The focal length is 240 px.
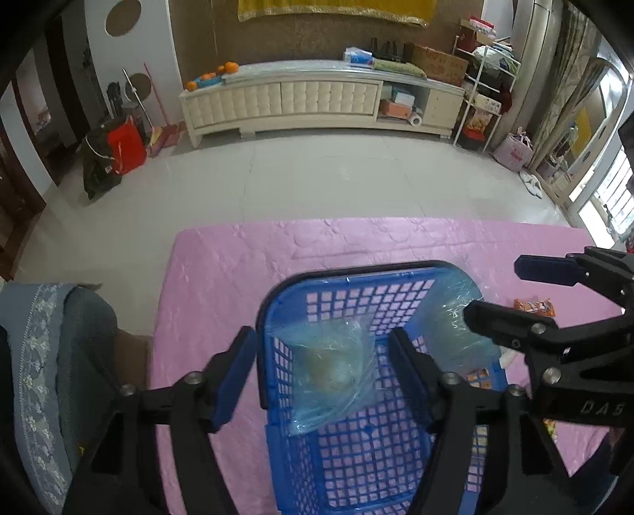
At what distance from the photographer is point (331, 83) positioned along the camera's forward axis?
39.45 inches

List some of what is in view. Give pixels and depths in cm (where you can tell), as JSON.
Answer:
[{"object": "pastry", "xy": [337, 372]}, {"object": "long white cabinet", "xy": [297, 99], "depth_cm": 106.9}, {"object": "pink cloth", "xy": [222, 277], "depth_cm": 29.6}, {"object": "orange packet", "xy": [533, 307]}, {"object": "cloth-covered seat", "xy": [60, 357]}, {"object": "blue lattice basket", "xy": [357, 295], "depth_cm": 19.1}]

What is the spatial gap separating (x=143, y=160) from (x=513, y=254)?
1.827m

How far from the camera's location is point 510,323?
8.6 centimetres

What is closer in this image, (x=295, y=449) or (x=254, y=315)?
(x=295, y=449)

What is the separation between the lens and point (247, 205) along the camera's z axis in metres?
0.958

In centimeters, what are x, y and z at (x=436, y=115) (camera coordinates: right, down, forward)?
(72.5, -94.2, 118.5)

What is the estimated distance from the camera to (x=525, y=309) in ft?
0.888

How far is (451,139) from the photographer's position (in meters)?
1.326

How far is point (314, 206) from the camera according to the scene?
0.963 meters

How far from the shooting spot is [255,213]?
93.7cm

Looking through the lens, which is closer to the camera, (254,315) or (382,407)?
(382,407)

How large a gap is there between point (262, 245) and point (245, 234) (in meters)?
0.034

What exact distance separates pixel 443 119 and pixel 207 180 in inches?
56.84

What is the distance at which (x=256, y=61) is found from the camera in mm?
1052

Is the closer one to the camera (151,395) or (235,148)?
(151,395)

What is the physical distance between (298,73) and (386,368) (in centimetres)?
128.9

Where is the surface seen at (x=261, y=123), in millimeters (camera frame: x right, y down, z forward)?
(-330, -796, 1156)
